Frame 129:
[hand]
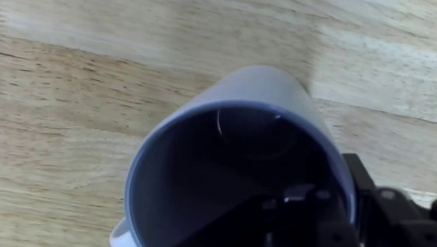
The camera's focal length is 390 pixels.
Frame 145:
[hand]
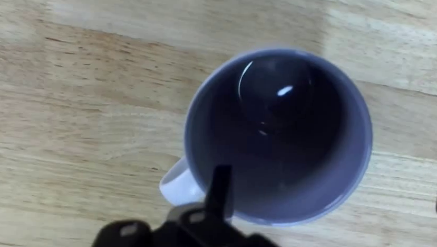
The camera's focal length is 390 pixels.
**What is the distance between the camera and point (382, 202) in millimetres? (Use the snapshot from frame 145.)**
310

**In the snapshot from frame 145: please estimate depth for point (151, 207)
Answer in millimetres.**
337

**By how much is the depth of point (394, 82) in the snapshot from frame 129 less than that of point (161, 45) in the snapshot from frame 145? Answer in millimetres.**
50

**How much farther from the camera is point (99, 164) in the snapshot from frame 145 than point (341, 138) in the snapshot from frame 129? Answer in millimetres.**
71

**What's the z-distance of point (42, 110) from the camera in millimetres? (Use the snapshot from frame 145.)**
323

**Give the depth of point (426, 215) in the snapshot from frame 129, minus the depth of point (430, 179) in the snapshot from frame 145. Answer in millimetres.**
-184

